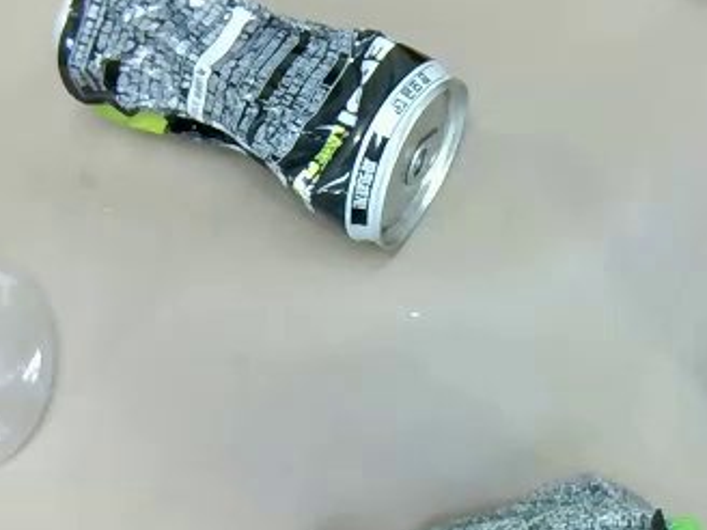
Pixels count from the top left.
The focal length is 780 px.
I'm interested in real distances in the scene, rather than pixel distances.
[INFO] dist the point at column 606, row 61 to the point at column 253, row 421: 16.8 cm
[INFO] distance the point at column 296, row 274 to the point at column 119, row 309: 6.6 cm
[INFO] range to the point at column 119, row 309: 26.8 cm
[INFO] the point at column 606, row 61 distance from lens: 25.0 cm
